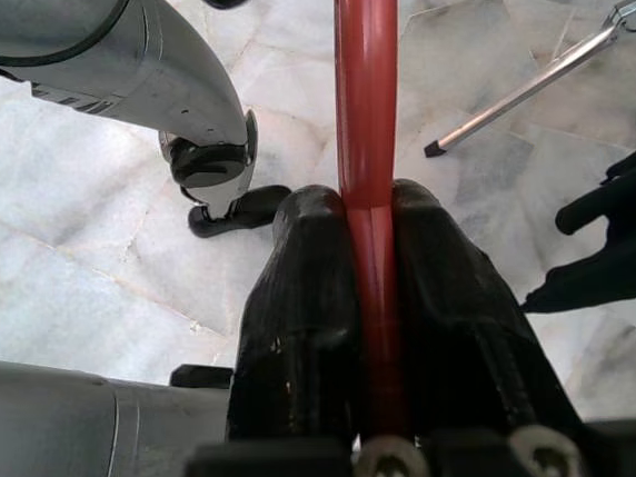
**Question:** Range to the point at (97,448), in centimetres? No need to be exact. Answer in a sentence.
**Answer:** The range from the camera to the point at (97,448) is 21cm.

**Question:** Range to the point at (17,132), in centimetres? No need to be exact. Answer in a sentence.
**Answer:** The range from the camera to the point at (17,132) is 102cm.

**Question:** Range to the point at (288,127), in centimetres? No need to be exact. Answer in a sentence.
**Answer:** The range from the camera to the point at (288,127) is 93cm.

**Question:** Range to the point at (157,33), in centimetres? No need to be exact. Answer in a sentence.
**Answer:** The range from the camera to the point at (157,33) is 29cm.

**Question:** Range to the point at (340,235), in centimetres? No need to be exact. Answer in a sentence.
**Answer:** The range from the camera to the point at (340,235) is 7cm.

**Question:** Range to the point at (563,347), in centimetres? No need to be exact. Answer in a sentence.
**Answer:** The range from the camera to the point at (563,347) is 74cm.

